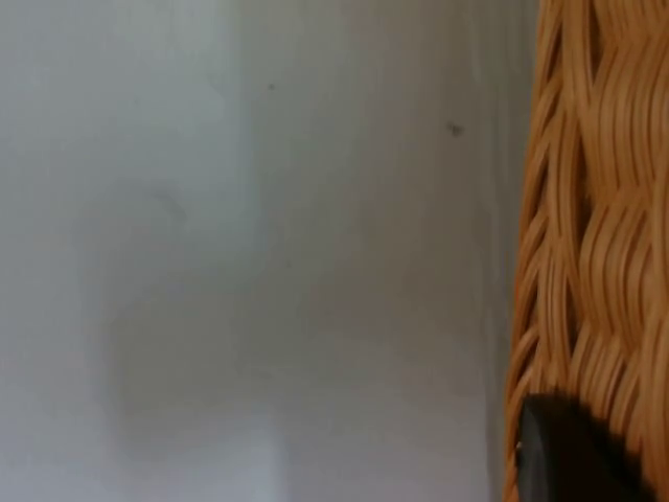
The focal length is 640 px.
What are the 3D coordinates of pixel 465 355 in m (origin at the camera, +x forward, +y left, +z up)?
(0.152, -0.030, -0.022)

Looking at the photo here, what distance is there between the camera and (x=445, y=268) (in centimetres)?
14.6

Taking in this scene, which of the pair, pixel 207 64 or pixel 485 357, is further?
pixel 485 357

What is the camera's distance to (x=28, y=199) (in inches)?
4.34

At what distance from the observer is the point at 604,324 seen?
10.0 centimetres

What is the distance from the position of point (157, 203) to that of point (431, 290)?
0.207 feet

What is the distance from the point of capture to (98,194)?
0.115 meters

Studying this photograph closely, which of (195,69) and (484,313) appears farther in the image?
(484,313)

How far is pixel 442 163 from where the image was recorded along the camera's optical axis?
0.143 meters

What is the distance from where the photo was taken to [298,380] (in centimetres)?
13.5

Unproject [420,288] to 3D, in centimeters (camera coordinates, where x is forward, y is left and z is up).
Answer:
(14.5, -1.9, -0.6)

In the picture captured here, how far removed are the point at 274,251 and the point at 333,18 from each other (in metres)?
0.049

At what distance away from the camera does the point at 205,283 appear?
12.5 centimetres

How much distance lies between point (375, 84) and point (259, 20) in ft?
0.089

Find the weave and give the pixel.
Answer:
(597,261)

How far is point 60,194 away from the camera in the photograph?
4.42 inches

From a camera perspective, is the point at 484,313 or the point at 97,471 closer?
the point at 97,471
